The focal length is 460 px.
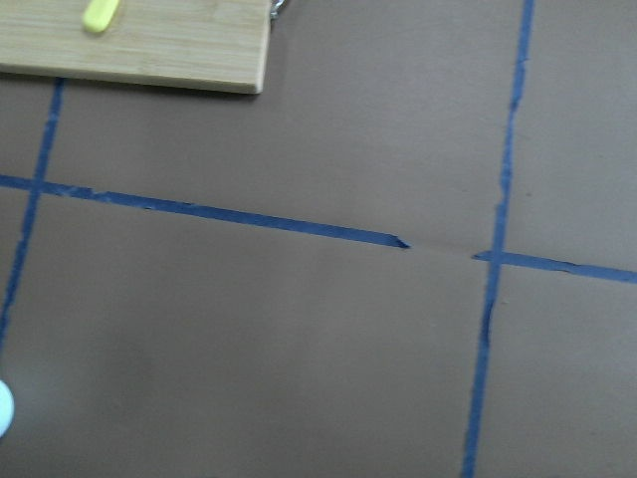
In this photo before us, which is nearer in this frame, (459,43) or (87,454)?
(87,454)

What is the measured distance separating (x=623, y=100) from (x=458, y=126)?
5.95 inches

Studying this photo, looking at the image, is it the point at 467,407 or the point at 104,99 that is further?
the point at 104,99

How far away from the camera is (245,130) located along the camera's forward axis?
39.9 centimetres

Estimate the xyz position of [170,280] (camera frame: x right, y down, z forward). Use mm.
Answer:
(-124, 36, 383)

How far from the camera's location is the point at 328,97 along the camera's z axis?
40.3cm

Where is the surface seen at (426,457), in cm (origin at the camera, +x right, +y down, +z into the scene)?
(8.6, 17.7, 36.9)

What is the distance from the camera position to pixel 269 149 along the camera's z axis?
0.397 metres

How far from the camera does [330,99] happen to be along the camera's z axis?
403 mm

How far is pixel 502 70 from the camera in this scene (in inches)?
16.08

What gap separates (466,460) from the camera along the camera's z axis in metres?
0.369

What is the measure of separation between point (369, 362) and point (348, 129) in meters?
0.198

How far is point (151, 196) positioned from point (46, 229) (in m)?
0.092

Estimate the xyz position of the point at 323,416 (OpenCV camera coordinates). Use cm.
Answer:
(0.3, 14.5, 37.2)

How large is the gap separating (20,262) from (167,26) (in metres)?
0.235

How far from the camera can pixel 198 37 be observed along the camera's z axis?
0.395 m

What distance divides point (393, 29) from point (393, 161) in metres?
0.122

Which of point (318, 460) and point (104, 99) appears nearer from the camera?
point (318, 460)

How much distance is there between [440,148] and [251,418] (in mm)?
276

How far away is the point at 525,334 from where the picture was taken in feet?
1.254

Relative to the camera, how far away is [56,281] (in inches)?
15.01
